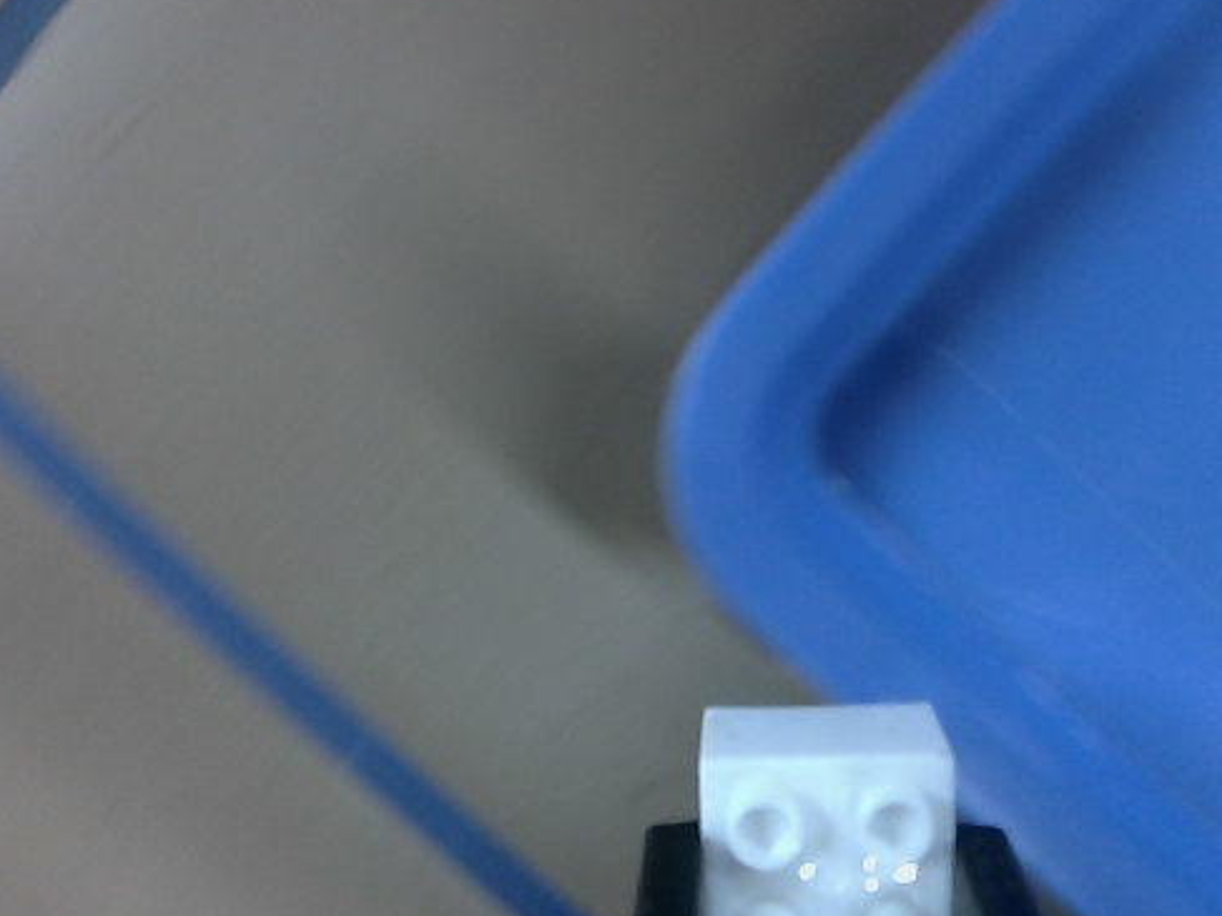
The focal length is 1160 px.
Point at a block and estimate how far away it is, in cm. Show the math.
Pixel: (826, 801)
Opposite edges: (703, 850), (952, 850)
Size in pixels = 952 − 703 = 249 px
True size ≈ 3.0 cm
Distance = focal length × true size ÷ size in pixels = 1160 × 3.0 ÷ 249 = 14.0 cm
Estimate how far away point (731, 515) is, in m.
0.19
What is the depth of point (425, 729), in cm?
23.1
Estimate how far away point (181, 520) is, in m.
0.23
